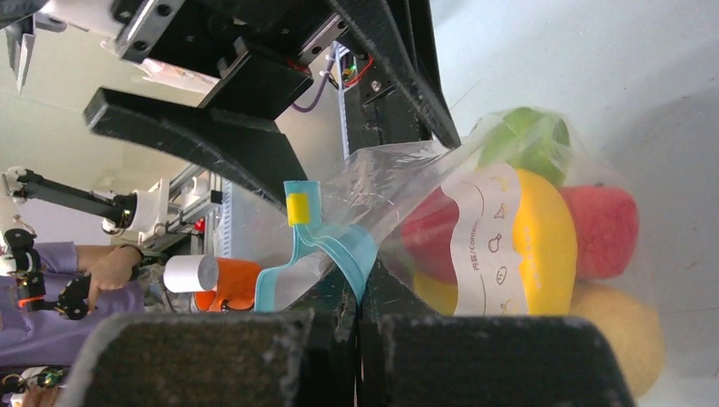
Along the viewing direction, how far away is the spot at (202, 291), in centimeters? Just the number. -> 54.9
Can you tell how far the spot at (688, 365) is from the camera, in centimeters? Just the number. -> 24.8
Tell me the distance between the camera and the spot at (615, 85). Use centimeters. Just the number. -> 30.9
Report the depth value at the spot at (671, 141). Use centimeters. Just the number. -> 27.6
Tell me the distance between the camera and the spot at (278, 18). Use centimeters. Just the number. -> 16.1
